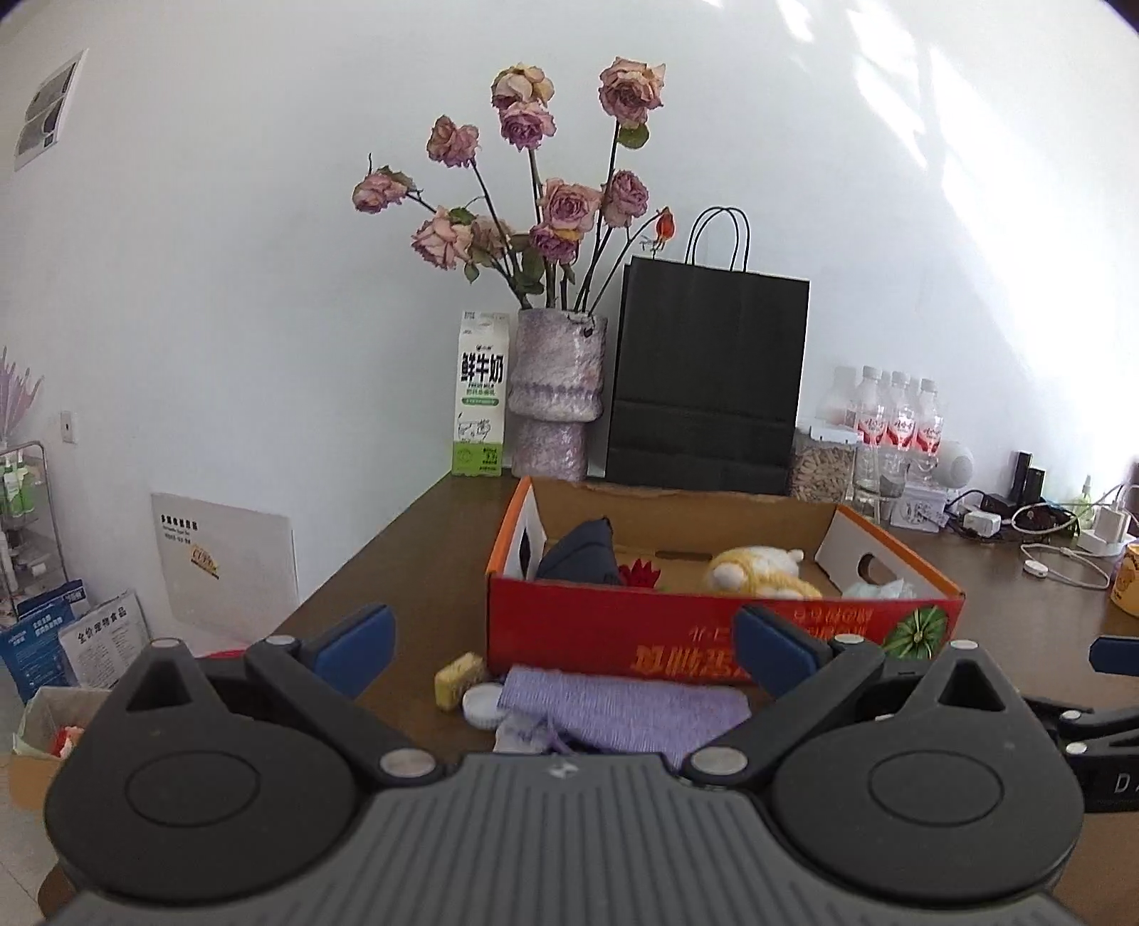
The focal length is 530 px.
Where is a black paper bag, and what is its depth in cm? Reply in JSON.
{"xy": [710, 345], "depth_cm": 67.9}
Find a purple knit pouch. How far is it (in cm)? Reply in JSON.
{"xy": [618, 715], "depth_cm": 23.9}
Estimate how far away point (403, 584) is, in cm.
41.9
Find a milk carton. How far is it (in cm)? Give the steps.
Position in the image: (484, 335)
Edge pixels: (476, 474), (485, 312)
Apparent size = sqrt((485 - 476)^2 + (474 - 312)^2) = 162 px
True size ≈ 22.9 cm
Depth = focal length * true size / apparent size = 530 * 22.9 / 162 = 74.9 cm
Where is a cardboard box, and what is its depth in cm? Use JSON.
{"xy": [666, 631], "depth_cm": 29.1}
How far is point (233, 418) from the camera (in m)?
0.877
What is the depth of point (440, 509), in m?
0.602
